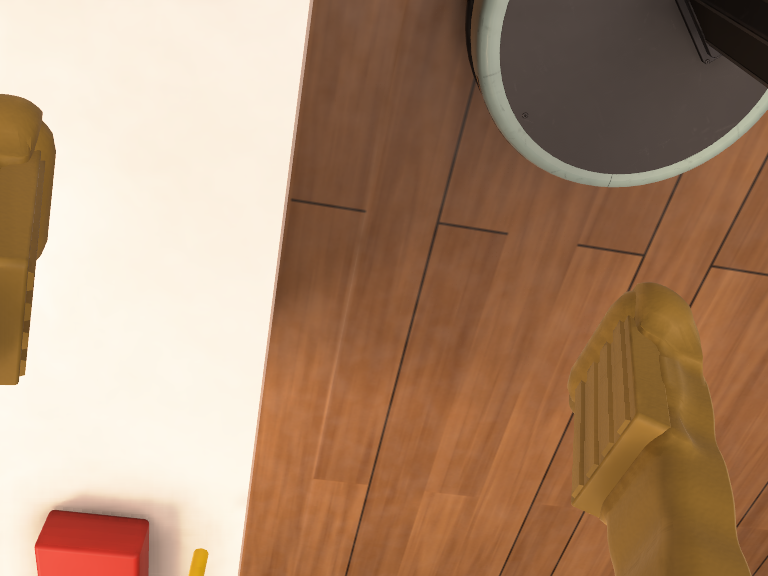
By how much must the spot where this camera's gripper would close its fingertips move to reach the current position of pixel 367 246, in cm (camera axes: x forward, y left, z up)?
(118.0, 2.2, 7.0)

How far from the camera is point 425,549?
5.920ft

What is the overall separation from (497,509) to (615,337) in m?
1.690

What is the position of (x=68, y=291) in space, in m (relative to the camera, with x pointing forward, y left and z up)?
(0.327, 0.141, -0.002)

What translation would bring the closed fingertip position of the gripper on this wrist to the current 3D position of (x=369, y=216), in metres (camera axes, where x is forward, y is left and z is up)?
(1.146, 0.018, 0.121)

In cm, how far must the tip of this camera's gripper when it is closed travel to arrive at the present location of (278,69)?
16.1

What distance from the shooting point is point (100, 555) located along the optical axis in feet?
1.283

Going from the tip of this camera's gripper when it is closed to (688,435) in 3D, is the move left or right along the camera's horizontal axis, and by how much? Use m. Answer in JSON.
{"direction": "right", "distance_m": 0.053}

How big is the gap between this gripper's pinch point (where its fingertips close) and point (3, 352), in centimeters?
5.9

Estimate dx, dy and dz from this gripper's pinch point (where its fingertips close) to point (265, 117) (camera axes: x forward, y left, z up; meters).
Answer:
(0.148, 0.038, 0.061)

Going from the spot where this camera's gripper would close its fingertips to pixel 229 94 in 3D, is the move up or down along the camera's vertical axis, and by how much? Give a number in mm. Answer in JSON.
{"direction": "up", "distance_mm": 69}

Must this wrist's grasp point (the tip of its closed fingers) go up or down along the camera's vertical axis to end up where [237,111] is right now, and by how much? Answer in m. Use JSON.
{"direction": "up", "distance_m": 0.063}

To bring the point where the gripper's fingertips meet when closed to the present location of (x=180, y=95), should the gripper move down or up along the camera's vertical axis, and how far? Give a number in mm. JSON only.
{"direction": "up", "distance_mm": 68}

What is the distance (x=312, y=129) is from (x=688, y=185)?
0.651 metres

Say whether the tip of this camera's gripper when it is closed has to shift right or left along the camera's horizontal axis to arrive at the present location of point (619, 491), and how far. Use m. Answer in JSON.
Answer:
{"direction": "right", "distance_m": 0.044}

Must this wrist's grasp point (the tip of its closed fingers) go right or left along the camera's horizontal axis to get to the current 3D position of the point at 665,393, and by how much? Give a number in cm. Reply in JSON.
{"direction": "right", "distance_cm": 5.2}

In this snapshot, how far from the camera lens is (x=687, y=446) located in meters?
0.106

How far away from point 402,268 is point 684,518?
1.249 metres

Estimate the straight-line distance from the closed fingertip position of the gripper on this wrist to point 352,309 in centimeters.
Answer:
125.9

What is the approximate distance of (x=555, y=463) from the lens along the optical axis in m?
1.641
